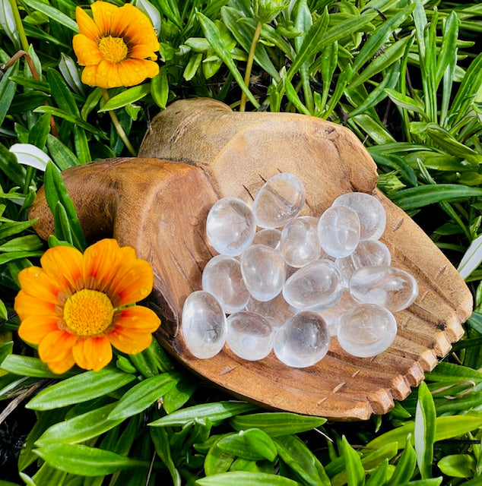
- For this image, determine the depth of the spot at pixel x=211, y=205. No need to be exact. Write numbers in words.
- four hundred forty-three millimetres
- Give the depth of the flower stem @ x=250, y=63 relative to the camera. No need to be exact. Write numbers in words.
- five hundred four millimetres
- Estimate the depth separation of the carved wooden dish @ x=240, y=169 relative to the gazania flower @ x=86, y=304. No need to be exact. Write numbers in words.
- seventy-two millimetres
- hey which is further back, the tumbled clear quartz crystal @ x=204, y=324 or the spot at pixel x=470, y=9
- the spot at pixel x=470, y=9
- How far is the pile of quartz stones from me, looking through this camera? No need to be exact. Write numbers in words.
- four hundred twenty-six millimetres
